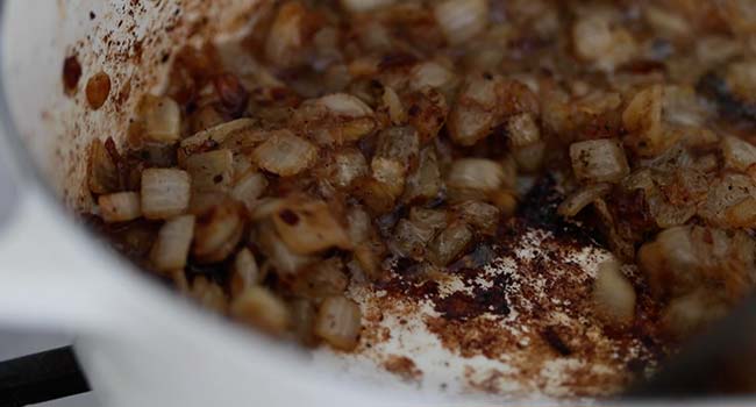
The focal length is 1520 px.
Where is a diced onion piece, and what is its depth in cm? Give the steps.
Pixel: (309, 227)
Edge pixels: (275, 215), (351, 243)
Apparent size = √((351 − 275)² + (243 − 215)²) = 81 px
Real size ≈ 1.5 cm
Distance = focal length × real size ÷ apparent size = 1520 × 1.5 ÷ 81 = 28.1 cm
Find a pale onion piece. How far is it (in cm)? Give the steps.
Pixel: (222, 137)
Edge pixels: (178, 149), (266, 133)
Apparent size = √((266 − 178)² + (149 − 133)²) = 89 px
Real size ≈ 1.7 cm
Distance = focal length × real size ÷ apparent size = 1520 × 1.7 ÷ 89 = 29.0 cm
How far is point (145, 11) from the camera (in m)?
0.313
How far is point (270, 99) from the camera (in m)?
0.316
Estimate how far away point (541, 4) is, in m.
0.355
